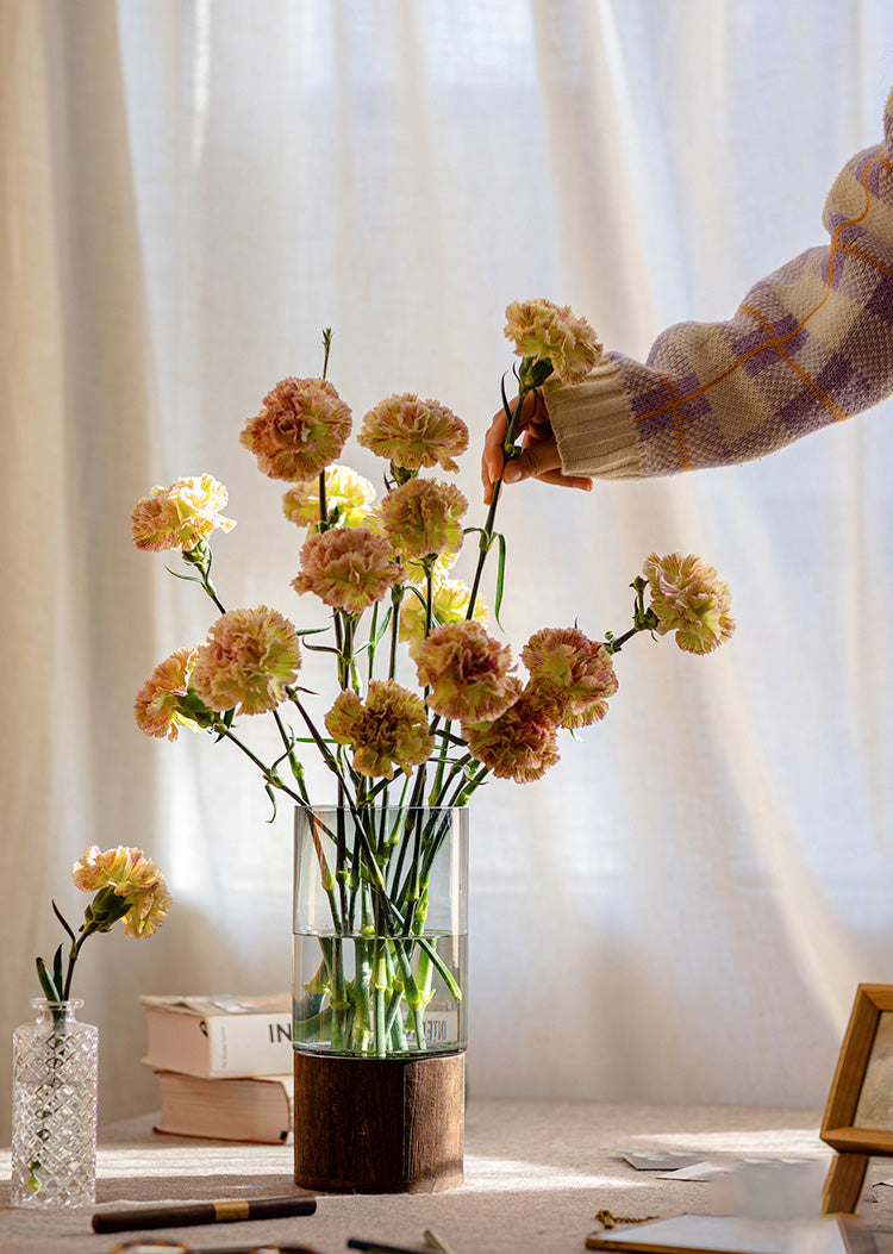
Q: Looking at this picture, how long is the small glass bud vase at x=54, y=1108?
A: Maybe 0.4 feet.
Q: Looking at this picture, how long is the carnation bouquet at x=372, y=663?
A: Maybe 1.6 feet.
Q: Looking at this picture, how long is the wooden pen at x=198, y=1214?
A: Maybe 0.4 feet.
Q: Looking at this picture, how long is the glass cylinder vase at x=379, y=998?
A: Maybe 0.8 feet.
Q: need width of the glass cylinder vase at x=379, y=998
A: Roughly 0.4 feet.
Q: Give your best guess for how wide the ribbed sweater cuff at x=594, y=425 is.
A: roughly 0.2 feet
